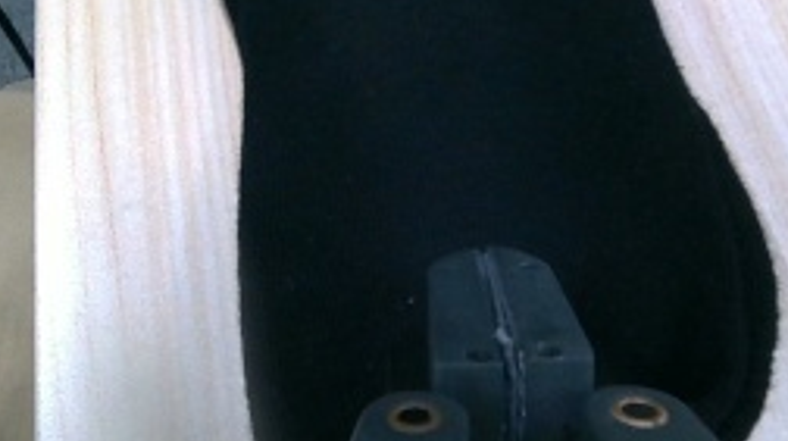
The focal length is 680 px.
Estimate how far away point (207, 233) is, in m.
0.129
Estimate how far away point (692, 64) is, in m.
0.135
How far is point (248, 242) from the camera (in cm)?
12.3
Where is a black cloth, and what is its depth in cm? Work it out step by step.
Position in the image: (473, 114)
Edge pixels: (241, 201), (716, 142)
Apparent size = √((716 − 241)² + (201 − 142)²) = 479 px
True size ≈ 9.0 cm
Depth = focal length × true size ÷ apparent size = 680 × 9.0 ÷ 479 = 12.8 cm
